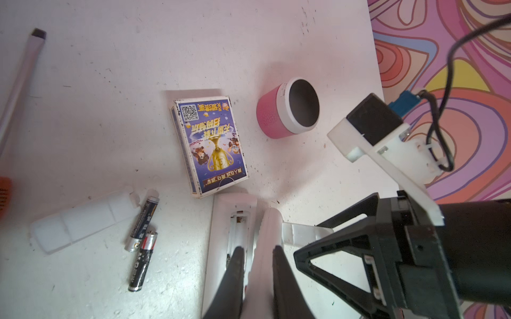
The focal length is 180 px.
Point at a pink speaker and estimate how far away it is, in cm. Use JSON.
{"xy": [287, 110], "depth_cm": 19.5}
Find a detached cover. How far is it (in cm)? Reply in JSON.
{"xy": [80, 223], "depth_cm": 13.4}
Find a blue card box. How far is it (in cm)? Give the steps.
Position in the image: (210, 146)
Edges: (182, 150), (238, 136)
Apparent size = √((238 - 182)² + (150 - 136)²) = 58 px
Physical size ≈ 5.9 cm
Distance = focal length × physical size / apparent size = 180 × 5.9 / 58 = 18.3 cm
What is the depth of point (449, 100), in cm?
44.3
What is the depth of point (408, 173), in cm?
14.0
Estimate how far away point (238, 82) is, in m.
0.23
